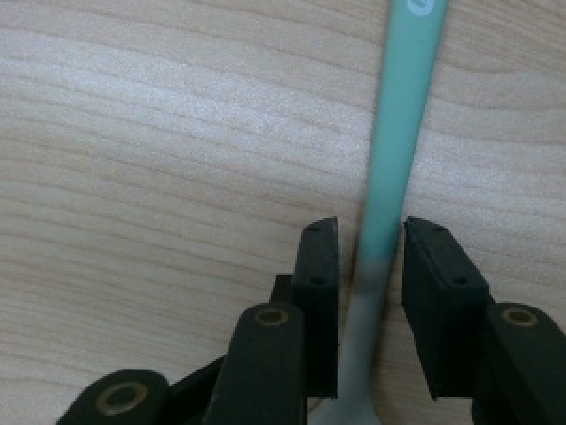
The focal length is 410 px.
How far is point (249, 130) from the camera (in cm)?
11.3
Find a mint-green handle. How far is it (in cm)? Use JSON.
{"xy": [414, 31], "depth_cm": 10.5}
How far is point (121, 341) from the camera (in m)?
0.115
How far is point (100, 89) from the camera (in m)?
0.112
